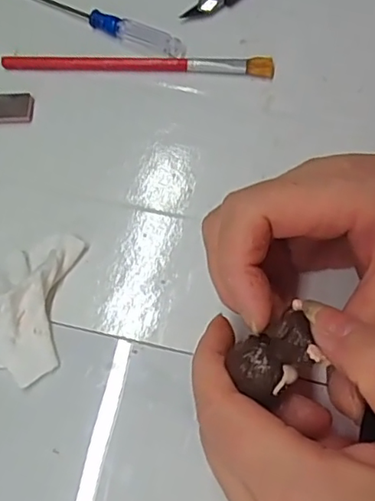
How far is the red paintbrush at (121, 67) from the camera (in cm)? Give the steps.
Opposite edges: (1, 58), (274, 69)
Physical span across the view ≈ 14.5 cm
Span in pixels = sqrt((274 - 1)^2 + (69 - 58)^2) = 273 px
Focal length ≈ 570 px
Depth = focal length * physical span / span in pixels = 570 * 14.5 / 273 = 30.3 cm
